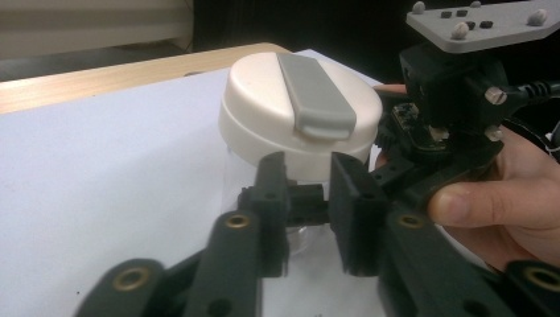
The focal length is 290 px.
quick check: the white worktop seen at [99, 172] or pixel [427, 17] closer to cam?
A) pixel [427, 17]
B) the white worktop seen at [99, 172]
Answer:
A) pixel [427, 17]
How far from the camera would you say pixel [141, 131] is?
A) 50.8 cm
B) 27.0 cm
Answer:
B) 27.0 cm
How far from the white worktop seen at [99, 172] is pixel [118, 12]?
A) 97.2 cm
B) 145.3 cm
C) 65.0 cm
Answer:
B) 145.3 cm
